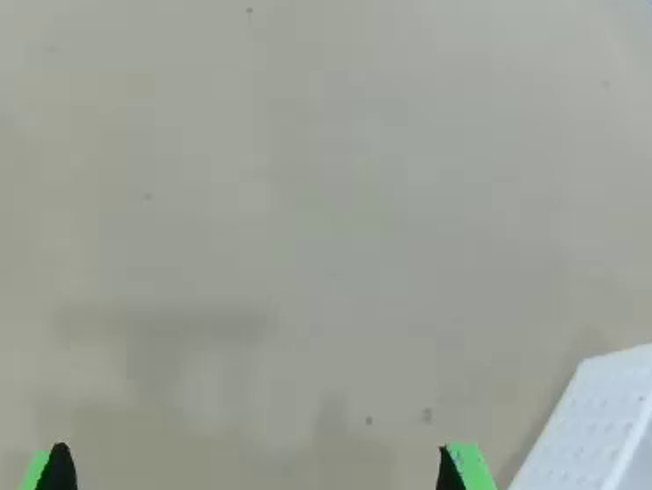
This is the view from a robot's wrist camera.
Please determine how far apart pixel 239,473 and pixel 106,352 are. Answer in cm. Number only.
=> 7.1
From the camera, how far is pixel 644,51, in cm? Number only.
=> 34.5
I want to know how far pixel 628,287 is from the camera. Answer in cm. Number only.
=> 30.7
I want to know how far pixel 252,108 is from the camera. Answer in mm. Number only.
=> 267
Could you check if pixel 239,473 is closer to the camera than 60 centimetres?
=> Yes.
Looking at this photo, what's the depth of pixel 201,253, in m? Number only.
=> 0.250
